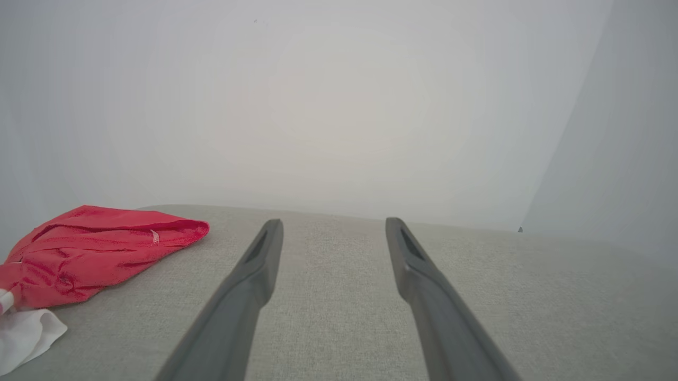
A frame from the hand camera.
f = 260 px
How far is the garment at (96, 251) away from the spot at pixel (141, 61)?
Approximately 0.436 m.
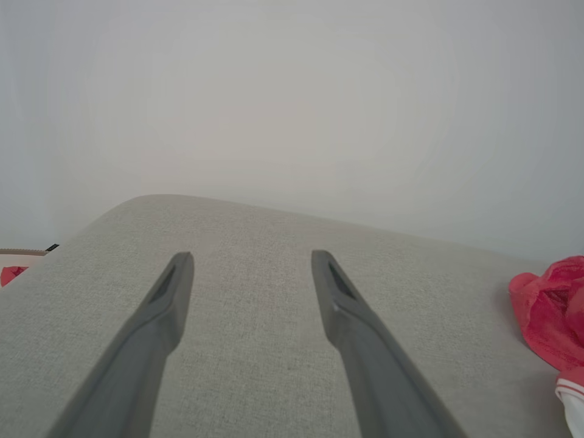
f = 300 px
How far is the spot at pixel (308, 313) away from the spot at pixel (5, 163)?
Approximately 0.779 m.
